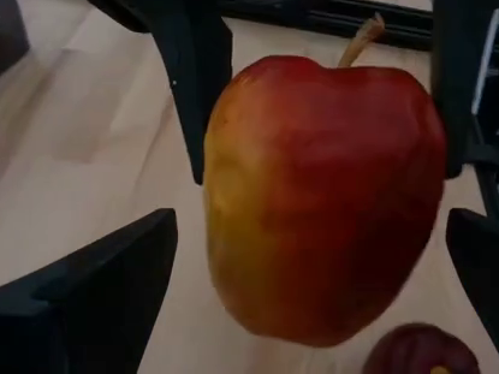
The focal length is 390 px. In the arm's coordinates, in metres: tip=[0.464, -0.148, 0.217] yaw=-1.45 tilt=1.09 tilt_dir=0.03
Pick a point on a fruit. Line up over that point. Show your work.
Fruit: pixel (325, 140)
Going straight down, the gripper lands at: (318, 229)
Offset right in the picture ≈ -0.004 m
Offset up in the picture ≈ 0.008 m
Picture right, in the arm's axes = (cos(yaw), sin(yaw)) = (cos(-1.45), sin(-1.45)) = (0.121, -0.993)
Picture up, in the arm's axes = (-sin(yaw), cos(yaw)) = (0.993, 0.121)
Move = offset right × picture right + offset up × picture up = -0.004 × (0.121, -0.993) + 0.008 × (0.993, 0.121) = (0.007, 0.005) m
New position = tip + move = (0.464, -0.148) + (0.007, 0.005) = (0.471, -0.143) m
Distance to move = √(0.007² + 0.005²) = 0.009 m
Lined up already (within 0.02 m)? 0.009 < 0.02, so yes
